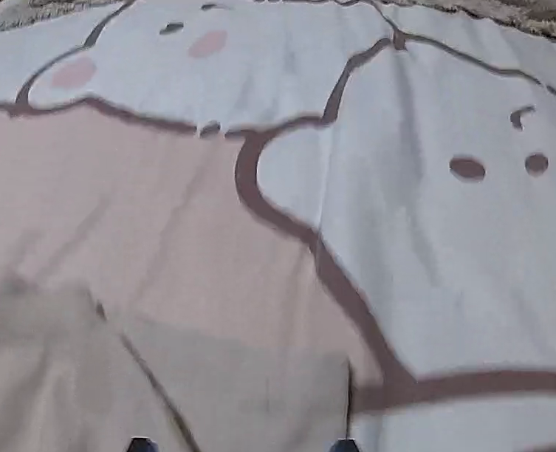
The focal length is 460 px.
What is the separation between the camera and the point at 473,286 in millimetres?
186

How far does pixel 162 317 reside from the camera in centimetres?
18.9

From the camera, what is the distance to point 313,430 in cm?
15.2

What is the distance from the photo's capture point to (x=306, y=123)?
0.262m

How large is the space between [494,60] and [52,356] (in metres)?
0.349

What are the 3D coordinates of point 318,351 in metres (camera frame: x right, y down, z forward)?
(0.016, 0.049, 0.172)

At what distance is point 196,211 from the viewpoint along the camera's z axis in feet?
0.741

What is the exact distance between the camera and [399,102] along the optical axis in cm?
27.0

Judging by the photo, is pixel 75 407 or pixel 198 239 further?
pixel 198 239

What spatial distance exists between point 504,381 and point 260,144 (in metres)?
0.174

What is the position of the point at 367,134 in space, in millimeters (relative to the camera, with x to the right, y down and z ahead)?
(50, -53, 252)

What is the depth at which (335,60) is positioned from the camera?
1.004 ft

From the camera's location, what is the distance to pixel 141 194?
238 millimetres

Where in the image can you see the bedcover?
(462, 285)

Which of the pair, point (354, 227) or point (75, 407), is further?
point (354, 227)

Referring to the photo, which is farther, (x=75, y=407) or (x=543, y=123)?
(x=543, y=123)

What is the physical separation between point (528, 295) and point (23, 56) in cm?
46.5
